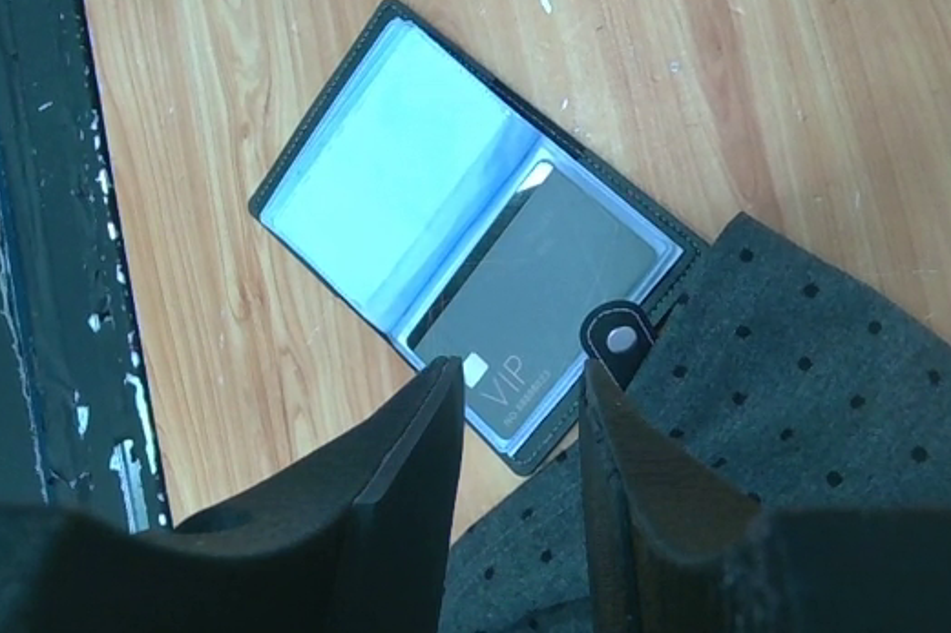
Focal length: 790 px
Q: The grey dotted cloth @ (807, 389): left or right of the hand?
A: right
Q: How far apart are the jaw tips and the grey card @ (561, 259)?
A: approximately 12.5 cm
Q: For the card holder @ (442, 205), what's the left/right correction for the gripper?
A: 3.2 cm left
Q: Compute the distance along the gripper's forward axis from the finger tips to the grey dotted cloth @ (807, 389).
A: approximately 4.5 cm
